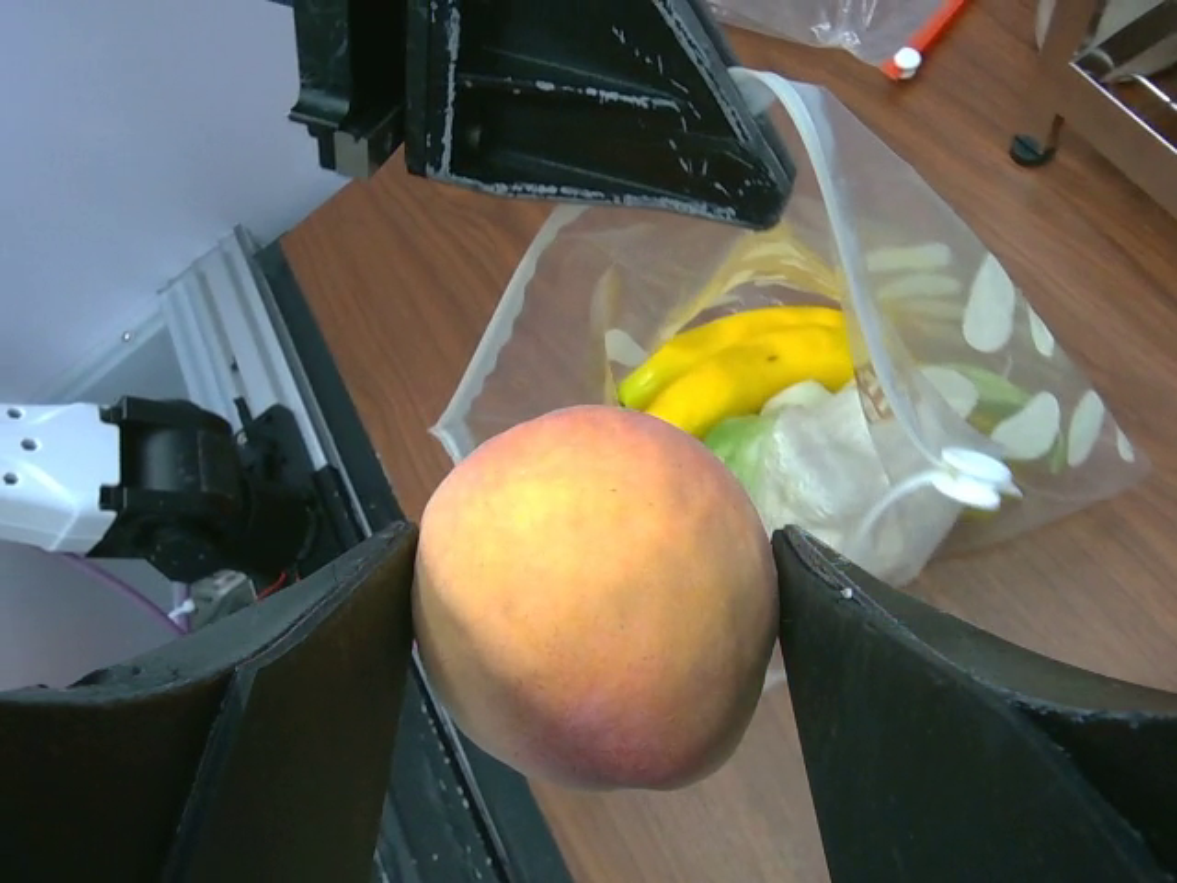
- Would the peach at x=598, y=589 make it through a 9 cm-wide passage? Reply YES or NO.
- YES
